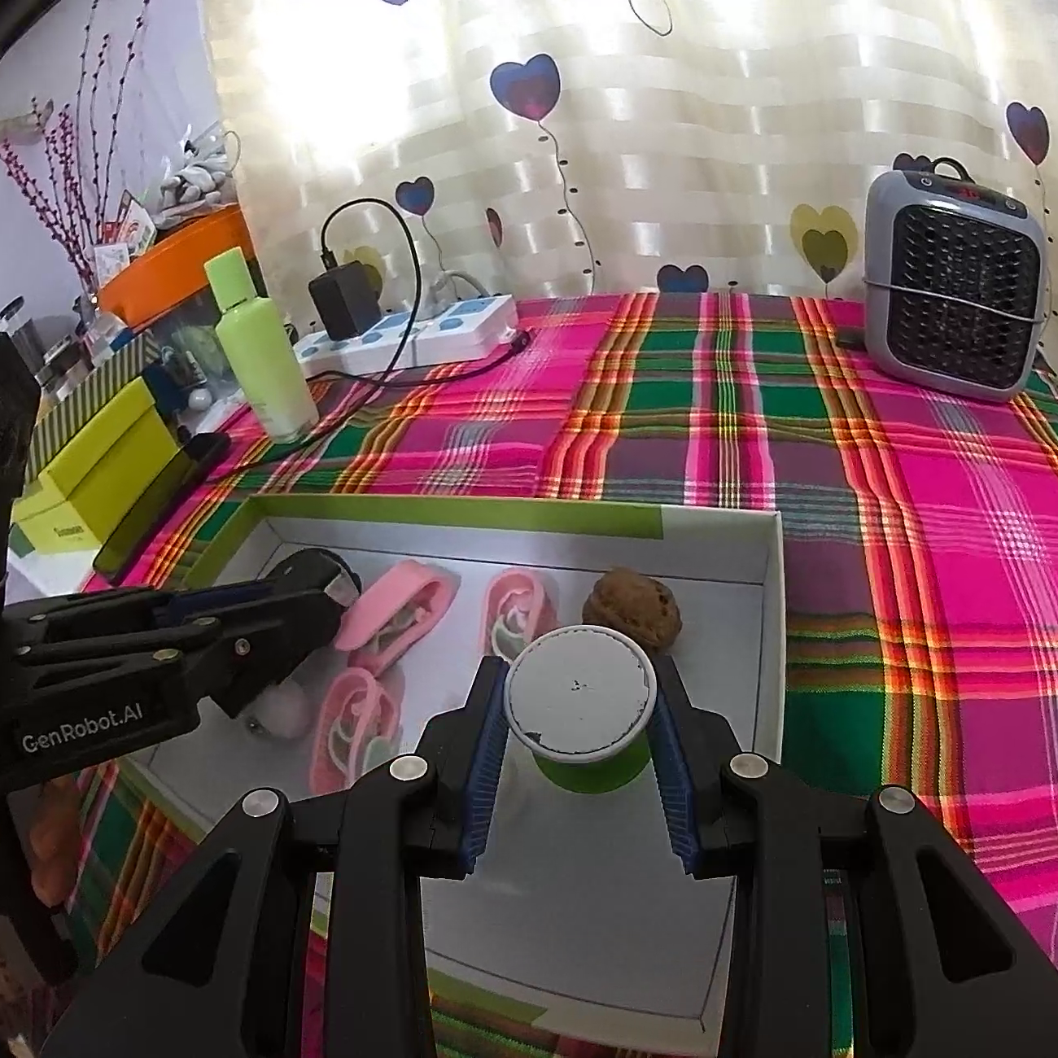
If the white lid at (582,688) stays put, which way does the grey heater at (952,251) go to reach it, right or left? Left.
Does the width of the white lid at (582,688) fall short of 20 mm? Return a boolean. False
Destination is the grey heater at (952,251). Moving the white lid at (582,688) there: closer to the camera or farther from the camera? Farther.
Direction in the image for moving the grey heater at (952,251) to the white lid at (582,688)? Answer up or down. Down.
